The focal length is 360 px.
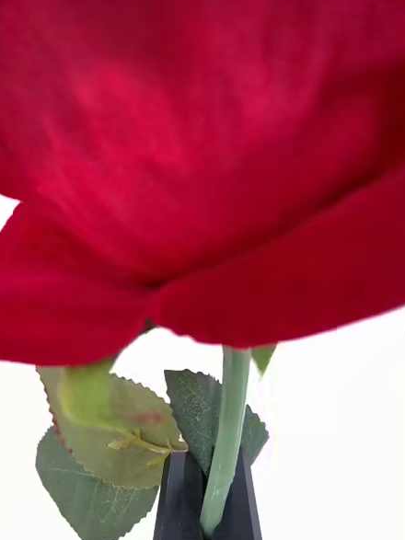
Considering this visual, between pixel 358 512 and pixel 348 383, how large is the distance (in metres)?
0.12

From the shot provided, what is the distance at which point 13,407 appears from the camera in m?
0.29

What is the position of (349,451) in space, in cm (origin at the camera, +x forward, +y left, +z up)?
(30.5, -12.6, -15.6)

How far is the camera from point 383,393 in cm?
30.3

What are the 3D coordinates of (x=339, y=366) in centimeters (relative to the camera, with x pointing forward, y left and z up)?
(29.9, -11.4, -8.1)

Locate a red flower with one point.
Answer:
(205, 160)

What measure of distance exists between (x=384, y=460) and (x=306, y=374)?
107 millimetres

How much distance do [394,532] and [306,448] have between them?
0.365 feet

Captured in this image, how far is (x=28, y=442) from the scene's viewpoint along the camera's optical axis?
29.1 centimetres

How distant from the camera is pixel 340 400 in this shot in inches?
11.87

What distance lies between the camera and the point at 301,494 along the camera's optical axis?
0.31 meters

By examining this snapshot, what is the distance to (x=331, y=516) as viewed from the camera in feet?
1.01

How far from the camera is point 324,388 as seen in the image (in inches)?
11.83

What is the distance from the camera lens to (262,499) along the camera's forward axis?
30.5 centimetres
